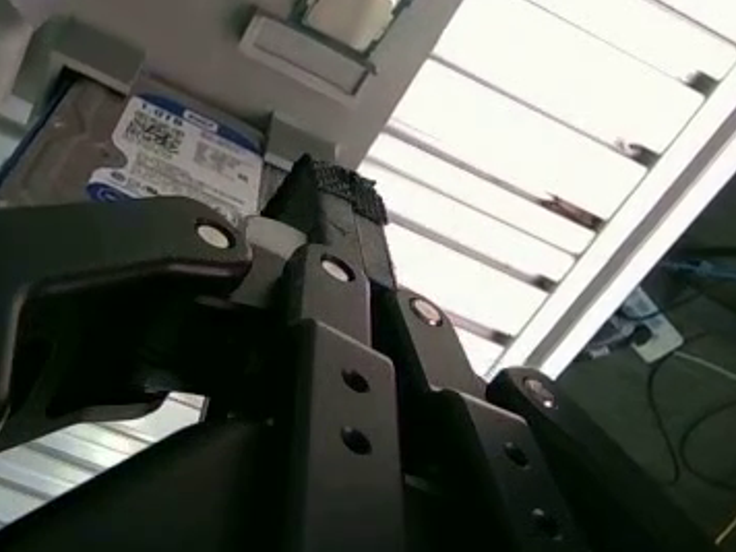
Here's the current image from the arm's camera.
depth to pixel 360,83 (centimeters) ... 35
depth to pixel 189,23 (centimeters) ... 34
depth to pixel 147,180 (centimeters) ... 28
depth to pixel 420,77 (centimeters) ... 37
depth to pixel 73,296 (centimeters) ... 9
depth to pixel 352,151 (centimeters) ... 38
